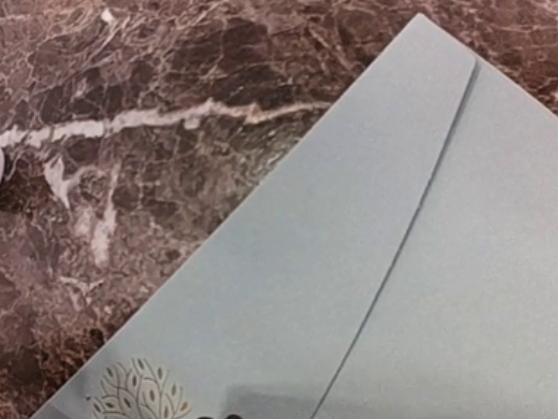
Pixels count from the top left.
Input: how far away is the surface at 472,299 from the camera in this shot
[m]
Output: 0.086 metres, roughly.
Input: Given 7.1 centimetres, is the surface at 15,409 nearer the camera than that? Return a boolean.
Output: False
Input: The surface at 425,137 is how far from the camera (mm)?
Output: Its depth is about 97 millimetres.
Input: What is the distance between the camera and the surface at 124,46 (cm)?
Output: Around 14.2 centimetres.
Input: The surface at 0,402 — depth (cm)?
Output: The depth is 13.4 centimetres.
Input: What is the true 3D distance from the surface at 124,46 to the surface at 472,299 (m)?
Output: I'd say 0.119 metres.
